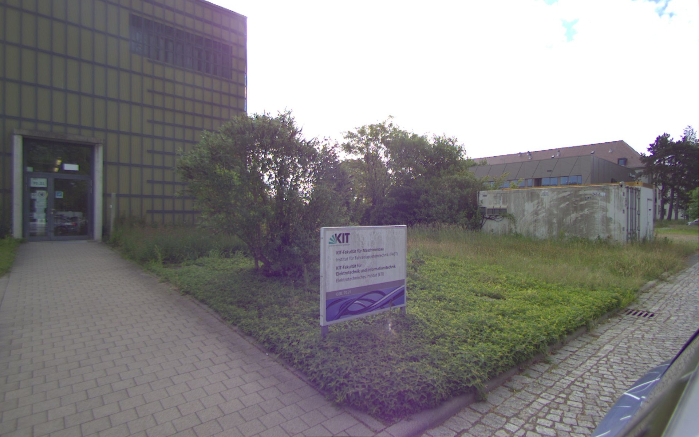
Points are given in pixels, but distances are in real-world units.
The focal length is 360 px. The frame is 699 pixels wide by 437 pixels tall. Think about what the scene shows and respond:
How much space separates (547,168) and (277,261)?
6081 centimetres

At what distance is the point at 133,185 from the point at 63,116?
3158 millimetres

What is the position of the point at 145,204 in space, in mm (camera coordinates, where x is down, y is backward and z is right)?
(-378, -14564, -8028)

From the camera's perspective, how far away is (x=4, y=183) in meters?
11.9

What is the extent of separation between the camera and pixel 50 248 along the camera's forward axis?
1065 cm

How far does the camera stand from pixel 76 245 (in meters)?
11.6

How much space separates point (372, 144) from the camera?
21.4 meters

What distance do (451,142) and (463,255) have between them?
1630 cm

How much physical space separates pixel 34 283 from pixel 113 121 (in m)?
9.65

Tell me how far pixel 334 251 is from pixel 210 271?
14.0 ft

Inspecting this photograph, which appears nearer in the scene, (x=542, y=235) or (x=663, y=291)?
(x=663, y=291)

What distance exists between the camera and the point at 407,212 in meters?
20.0

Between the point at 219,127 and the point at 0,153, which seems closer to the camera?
the point at 219,127

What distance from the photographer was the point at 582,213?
47.8 feet

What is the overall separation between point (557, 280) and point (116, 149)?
15149 millimetres

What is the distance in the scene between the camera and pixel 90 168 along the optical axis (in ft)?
44.2

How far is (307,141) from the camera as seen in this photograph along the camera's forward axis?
23.8 feet

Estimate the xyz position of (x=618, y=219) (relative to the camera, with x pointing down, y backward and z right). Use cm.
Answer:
(17, -1365, 1035)

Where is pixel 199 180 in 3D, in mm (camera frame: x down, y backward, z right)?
(-489, -5429, -2183)

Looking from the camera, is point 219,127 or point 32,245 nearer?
point 219,127

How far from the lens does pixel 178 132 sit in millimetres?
15420

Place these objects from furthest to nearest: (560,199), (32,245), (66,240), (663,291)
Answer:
1. (560,199)
2. (66,240)
3. (32,245)
4. (663,291)

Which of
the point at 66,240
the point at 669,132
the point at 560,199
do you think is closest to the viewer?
the point at 66,240
